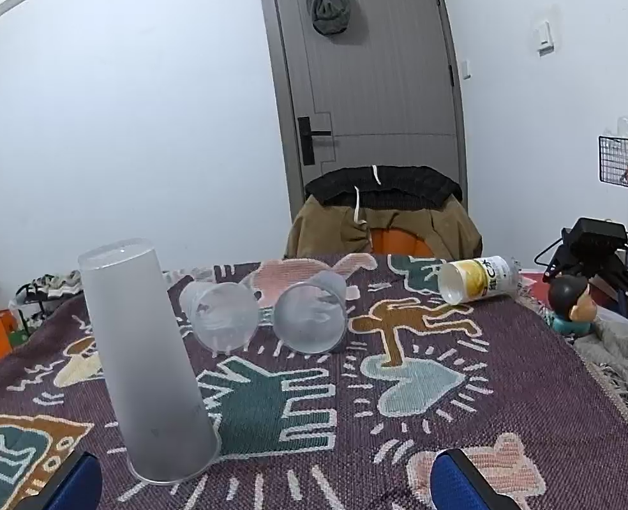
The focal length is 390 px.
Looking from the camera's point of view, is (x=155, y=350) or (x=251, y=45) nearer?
(x=155, y=350)

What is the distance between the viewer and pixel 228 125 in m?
1.827

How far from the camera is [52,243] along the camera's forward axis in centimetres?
196.2

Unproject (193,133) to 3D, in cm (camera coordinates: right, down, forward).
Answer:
(-57.2, -62.7, 183.3)

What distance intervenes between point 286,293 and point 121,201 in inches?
70.98

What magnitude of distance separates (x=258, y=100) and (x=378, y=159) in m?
0.634

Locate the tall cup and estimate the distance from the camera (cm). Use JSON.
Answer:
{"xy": [149, 367], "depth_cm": 24.8}

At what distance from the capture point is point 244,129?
1.835 metres

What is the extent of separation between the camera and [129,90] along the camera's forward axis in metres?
1.759

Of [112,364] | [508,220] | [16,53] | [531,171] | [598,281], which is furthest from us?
[16,53]

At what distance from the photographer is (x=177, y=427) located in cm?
25.9

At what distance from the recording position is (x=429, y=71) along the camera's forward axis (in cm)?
173.9

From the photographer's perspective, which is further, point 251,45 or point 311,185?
point 251,45

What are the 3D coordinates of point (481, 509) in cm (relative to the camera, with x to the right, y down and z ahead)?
(4.1, 5.4, 7.0)

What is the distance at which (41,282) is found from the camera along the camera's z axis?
71.83 inches

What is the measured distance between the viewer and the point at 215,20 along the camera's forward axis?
1.677 m

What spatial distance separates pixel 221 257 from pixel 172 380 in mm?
1787

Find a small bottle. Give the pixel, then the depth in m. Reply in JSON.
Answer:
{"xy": [479, 279], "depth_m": 0.535}

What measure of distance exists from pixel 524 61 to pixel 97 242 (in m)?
2.181
